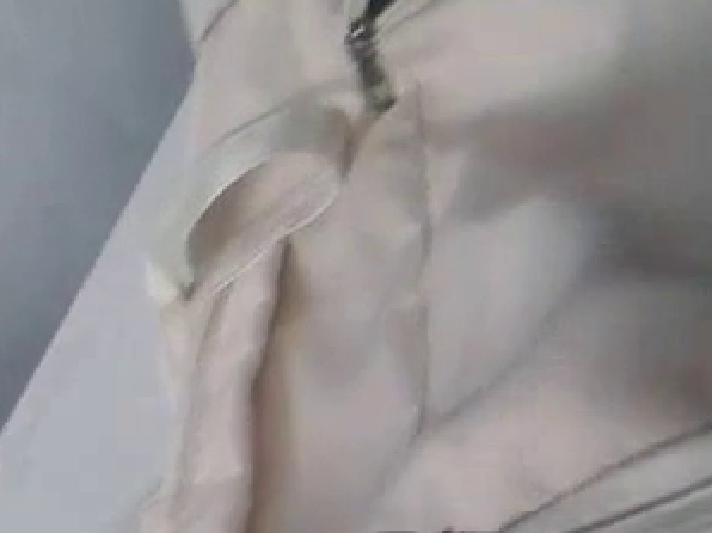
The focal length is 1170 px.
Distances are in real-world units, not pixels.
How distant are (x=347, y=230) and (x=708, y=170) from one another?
15.5 centimetres

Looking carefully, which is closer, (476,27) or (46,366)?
(476,27)

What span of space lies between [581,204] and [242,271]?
0.158m

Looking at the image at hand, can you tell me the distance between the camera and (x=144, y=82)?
76.9 cm

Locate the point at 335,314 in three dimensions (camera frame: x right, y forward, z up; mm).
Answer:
(-7, 417, -17)

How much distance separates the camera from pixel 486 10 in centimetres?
39.4

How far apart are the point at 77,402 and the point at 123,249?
105mm

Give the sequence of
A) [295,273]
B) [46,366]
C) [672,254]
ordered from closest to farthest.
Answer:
[672,254], [295,273], [46,366]

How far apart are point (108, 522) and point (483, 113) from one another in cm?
24.9

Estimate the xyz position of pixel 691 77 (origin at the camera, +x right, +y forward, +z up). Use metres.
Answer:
(0.096, 0.334, 0.054)

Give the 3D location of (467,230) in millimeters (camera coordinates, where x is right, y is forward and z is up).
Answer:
(37, 386, 12)

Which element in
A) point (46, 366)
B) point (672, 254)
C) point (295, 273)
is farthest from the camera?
point (46, 366)

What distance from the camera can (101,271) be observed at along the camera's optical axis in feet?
2.200

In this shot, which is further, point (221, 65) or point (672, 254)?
point (221, 65)

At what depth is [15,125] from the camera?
2.302 ft

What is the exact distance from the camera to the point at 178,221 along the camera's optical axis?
1.567ft

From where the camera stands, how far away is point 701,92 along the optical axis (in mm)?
329

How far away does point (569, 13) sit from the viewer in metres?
0.373

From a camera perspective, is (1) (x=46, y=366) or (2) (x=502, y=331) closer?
(2) (x=502, y=331)

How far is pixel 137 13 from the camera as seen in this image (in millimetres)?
767

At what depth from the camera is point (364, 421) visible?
1.244 ft

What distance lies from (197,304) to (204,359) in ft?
0.109

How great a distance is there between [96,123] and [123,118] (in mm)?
20
